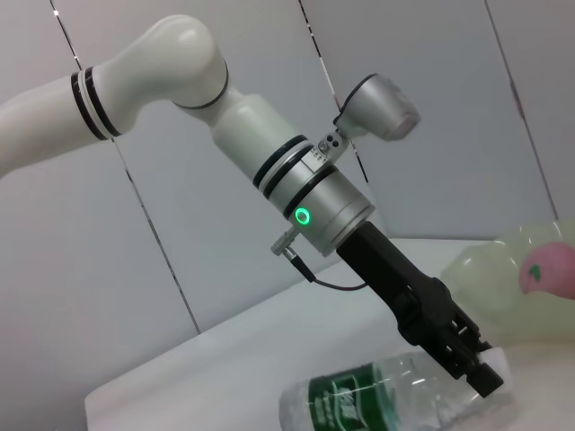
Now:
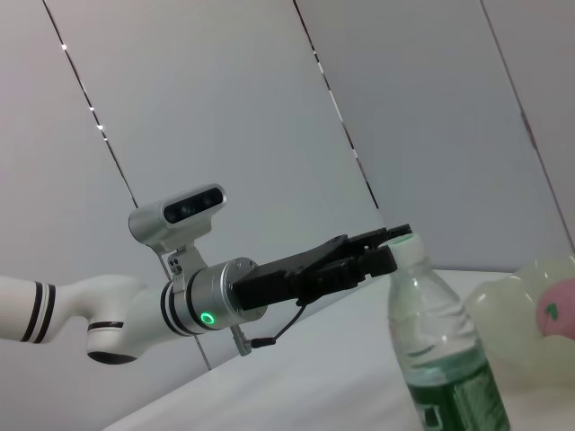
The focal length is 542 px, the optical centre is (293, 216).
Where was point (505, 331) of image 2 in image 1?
[489, 292]
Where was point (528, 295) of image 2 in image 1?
[512, 259]
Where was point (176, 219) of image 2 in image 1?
moved
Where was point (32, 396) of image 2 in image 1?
[24, 357]
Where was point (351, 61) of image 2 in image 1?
[344, 30]
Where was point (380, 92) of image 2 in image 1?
[372, 61]
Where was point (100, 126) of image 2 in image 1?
hidden
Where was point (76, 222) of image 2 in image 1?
[67, 186]
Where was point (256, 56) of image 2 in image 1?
[248, 22]
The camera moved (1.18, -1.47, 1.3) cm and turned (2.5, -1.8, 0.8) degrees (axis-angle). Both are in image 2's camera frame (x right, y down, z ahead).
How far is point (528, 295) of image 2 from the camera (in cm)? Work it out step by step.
In image 1: (512, 259)
Lens distortion: small
With the camera's turn undone = (512, 259) rotated by (-2.5, 1.8, -0.8) degrees = (534, 280)
Shift in y = 280 - 295 = -15 px
Pixels from centre = 280 - 216 = 64 px
Depth = (focal length * move down - pixels from centre * move ahead) / shift = (542 * (-1.47) - 64 * 1.3) / (-15) = (-796.74 - 83.2) / (-15) = -879.94 / (-15) = 58.7 cm
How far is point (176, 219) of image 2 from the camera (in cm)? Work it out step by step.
In image 1: it moved, so can't triangulate
Estimated depth ~ 50.3 cm
